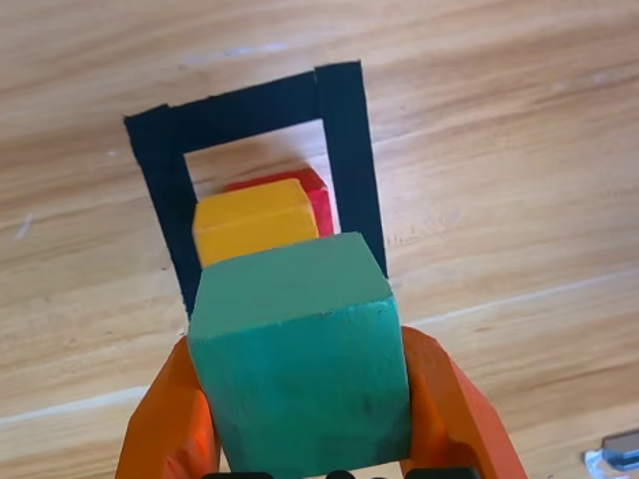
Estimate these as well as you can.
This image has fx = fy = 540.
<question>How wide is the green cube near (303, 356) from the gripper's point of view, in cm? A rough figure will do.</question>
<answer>Close to 4 cm.</answer>
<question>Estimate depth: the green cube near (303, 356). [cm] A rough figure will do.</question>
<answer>That's 11 cm.</answer>
